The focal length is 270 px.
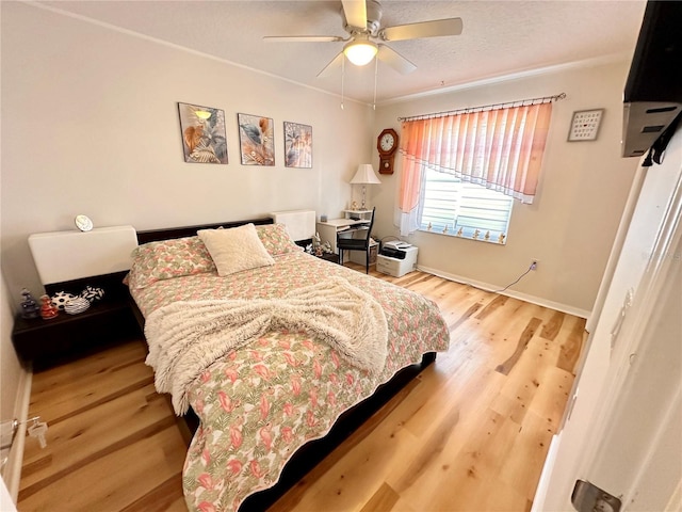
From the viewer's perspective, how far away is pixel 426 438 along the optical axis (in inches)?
58.9

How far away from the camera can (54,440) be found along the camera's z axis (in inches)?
57.0

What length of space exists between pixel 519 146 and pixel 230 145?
3087mm

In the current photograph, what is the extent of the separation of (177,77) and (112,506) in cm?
300

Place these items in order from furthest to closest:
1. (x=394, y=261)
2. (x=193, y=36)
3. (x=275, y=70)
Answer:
(x=394, y=261)
(x=275, y=70)
(x=193, y=36)

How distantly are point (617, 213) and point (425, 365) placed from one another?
2304mm

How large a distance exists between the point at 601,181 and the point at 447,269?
5.96ft

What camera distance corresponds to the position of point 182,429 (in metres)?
1.44

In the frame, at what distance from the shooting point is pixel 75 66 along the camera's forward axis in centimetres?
197

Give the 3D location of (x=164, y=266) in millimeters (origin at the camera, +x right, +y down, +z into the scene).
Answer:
(-1405, 81, 2139)

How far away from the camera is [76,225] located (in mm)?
2131

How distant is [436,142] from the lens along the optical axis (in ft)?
11.4

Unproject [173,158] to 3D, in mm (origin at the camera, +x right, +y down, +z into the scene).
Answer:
(-1576, -916, 2521)

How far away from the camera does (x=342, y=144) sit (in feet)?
12.8

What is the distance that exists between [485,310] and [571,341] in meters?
0.74

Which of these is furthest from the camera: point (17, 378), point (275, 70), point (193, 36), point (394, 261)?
point (394, 261)

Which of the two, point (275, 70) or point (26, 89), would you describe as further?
point (275, 70)

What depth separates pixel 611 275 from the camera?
217 centimetres

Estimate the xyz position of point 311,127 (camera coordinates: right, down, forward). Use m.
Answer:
(-0.38, -1.66, 3.46)

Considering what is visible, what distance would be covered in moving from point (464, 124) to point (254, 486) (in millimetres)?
3763

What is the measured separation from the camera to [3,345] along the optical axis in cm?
160

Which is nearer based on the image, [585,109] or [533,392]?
[533,392]

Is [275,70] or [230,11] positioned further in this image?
[275,70]
